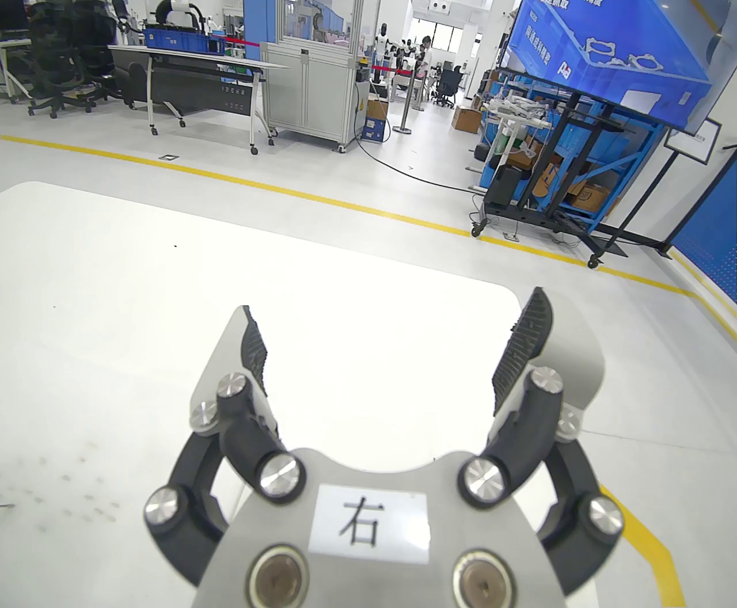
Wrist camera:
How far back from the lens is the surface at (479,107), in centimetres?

I'd say 537.1 cm.

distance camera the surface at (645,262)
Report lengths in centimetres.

It's 236.6 cm away.

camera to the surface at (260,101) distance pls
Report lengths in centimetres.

It's roughly 291.6 cm from the lens.

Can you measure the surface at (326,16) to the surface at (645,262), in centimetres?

That's roughly 384.7 cm.

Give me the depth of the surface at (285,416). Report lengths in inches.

The depth is 11.0 in.

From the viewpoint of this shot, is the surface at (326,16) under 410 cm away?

yes

